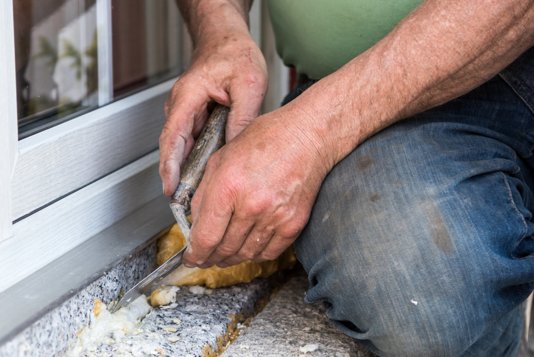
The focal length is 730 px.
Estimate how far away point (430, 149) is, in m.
0.652
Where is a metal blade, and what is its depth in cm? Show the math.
Location: (150, 280)
Opposite edges: (111, 312), (186, 247)
Apparent span = sqrt((186 - 111)^2 + (312 - 247)^2) = 99 px
Physical span ≈ 9.5 cm
Depth = focal length * physical span / apparent span = 730 * 9.5 / 99 = 70.1 cm
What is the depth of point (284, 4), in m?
0.764
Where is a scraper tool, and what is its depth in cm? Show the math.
Location: (185, 198)
Opposite edges: (114, 311), (225, 106)
Apparent span = sqrt((225 - 114)^2 + (311 - 106)^2) = 233 px
Physical span ≈ 22.0 cm
Depth = focal length * physical span / apparent span = 730 * 22.0 / 233 = 68.9 cm
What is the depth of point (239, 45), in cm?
73.3
